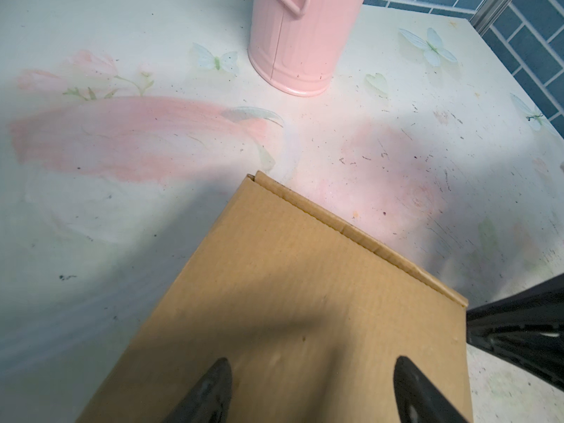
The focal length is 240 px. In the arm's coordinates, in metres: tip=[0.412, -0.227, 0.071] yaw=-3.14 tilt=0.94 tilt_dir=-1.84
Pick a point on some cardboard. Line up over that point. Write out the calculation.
Cardboard: pixel (291, 297)
Going straight down, the gripper lands at: (302, 367)
Offset right in the image ≈ -0.006 m
Offset up in the image ≈ 0.027 m
Image right, in the arm's axes = (cos(yaw), sin(yaw)) = (cos(-3.14), sin(-3.14)) = (-1.000, -0.002)
Image up, in the arm's axes = (-sin(yaw), cos(yaw)) = (0.002, -1.000)
Move = offset right * image right + offset up * image up = -0.006 * (-1.000, -0.002) + 0.027 * (0.002, -1.000) = (0.006, -0.027) m
Target = tip + move = (0.412, -0.227) + (0.006, -0.027) = (0.418, -0.254) m
Distance to move = sqrt(0.006^2 + (-0.027)^2) = 0.028 m
Lined up before moving (within 0.02 m)? 0.028 >= 0.02, so no
